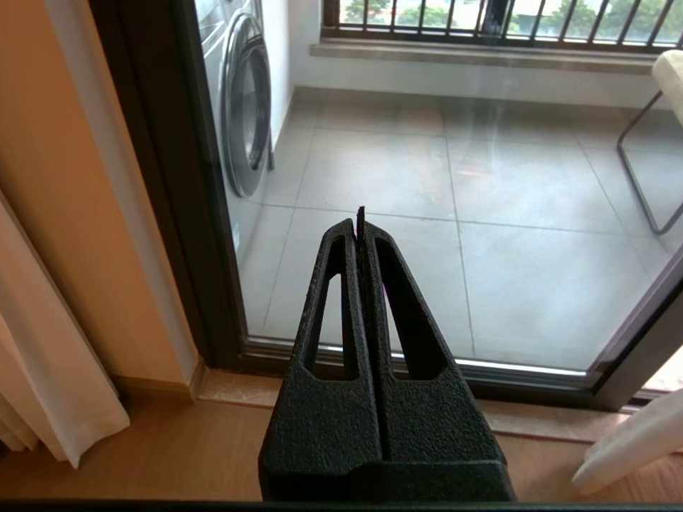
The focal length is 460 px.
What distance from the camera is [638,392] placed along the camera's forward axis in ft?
4.00

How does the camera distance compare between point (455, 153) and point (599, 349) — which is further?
point (599, 349)

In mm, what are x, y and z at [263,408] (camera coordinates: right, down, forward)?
(-194, 381, 1141)

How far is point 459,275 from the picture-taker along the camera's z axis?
3.116 feet

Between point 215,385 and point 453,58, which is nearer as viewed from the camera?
point 453,58

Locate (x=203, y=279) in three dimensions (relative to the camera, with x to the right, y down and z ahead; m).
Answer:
(-0.294, 0.051, 0.980)

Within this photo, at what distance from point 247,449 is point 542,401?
73.2cm

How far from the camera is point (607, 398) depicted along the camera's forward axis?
1.15m

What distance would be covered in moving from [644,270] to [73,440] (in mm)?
1226

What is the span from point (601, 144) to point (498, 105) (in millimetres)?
171

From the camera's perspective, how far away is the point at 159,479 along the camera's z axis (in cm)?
101.5

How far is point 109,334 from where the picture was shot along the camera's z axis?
0.99m

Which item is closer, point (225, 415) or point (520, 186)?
point (520, 186)

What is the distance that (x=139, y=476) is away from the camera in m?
1.02

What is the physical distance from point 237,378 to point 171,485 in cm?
28.7

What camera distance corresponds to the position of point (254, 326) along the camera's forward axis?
1.14 meters

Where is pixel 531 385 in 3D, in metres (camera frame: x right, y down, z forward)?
(0.458, 0.315, 1.139)

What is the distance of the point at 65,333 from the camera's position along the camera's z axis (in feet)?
2.75

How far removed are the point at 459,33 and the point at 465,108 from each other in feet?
0.37

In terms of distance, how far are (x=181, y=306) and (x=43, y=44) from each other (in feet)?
2.00

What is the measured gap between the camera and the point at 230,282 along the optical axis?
1.01m
